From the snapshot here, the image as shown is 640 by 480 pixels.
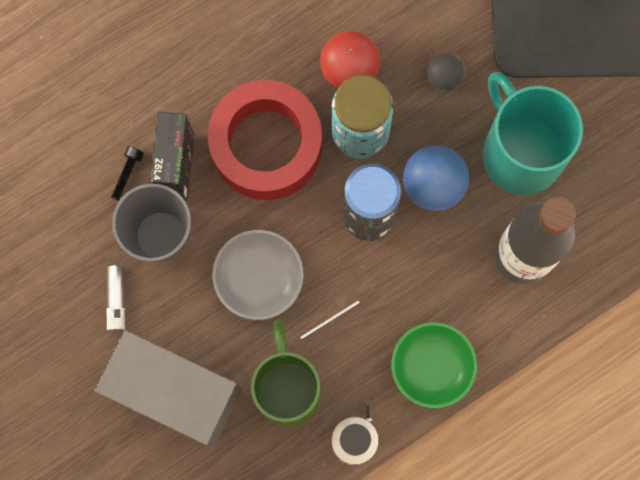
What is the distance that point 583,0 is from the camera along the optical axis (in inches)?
58.90

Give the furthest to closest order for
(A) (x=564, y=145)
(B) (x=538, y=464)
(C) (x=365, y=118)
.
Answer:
(B) (x=538, y=464) > (A) (x=564, y=145) > (C) (x=365, y=118)

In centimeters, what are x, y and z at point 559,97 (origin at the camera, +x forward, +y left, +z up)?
(137.9, -23.3, 13.9)

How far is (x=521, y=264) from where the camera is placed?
1.35 metres

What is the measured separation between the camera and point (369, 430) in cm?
135.6

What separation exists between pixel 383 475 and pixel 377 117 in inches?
33.05

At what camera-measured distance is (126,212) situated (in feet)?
4.64

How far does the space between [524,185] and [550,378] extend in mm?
720

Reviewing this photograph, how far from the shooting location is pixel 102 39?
4.934ft

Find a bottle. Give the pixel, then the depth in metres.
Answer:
[354,441], 1.337 metres

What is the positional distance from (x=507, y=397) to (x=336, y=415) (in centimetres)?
69.9

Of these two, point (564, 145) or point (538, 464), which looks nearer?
point (564, 145)

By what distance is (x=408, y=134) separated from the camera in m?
1.48

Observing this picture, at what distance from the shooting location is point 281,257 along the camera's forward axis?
1456 millimetres

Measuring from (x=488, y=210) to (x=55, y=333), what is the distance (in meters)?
0.46

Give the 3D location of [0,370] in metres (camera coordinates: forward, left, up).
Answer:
(1.445, 0.326, -0.133)

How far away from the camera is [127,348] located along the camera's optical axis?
1365mm

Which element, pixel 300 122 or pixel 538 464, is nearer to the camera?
pixel 300 122
